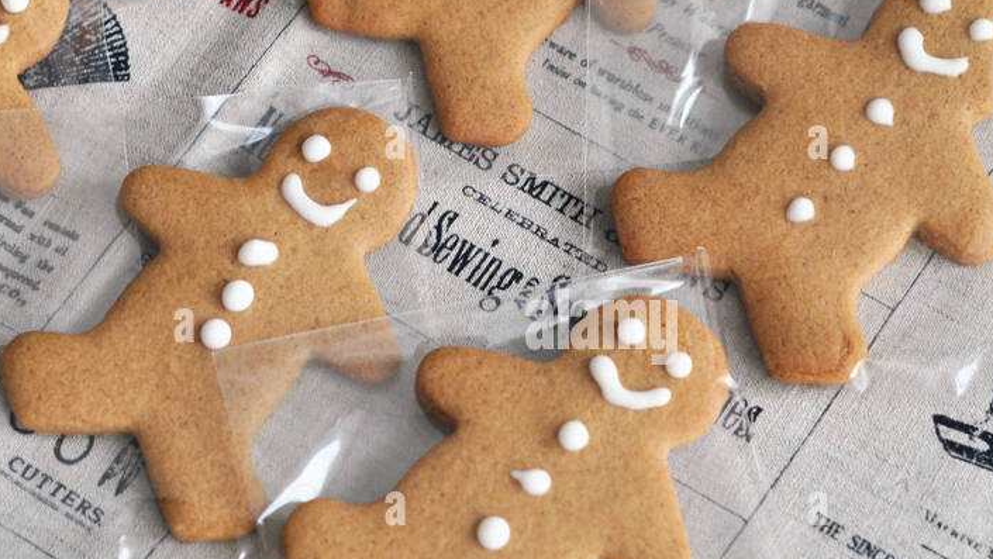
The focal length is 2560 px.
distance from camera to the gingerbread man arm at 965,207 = 0.52 m
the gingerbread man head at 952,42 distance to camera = 0.53 m
